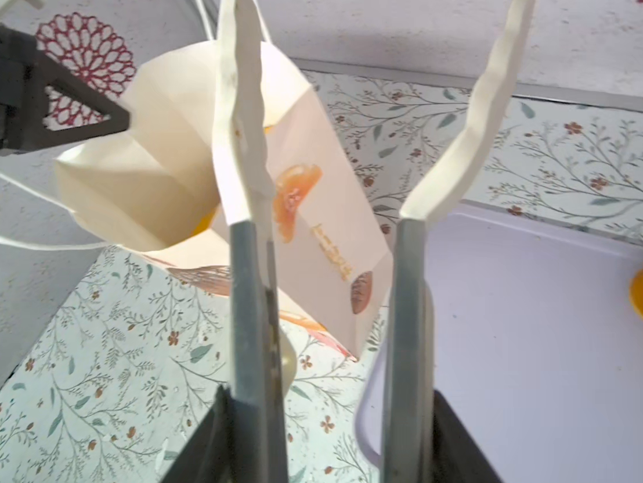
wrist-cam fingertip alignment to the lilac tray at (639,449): Right: 0.246 meters / down: 0.223 meters
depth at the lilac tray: 0.308 meters
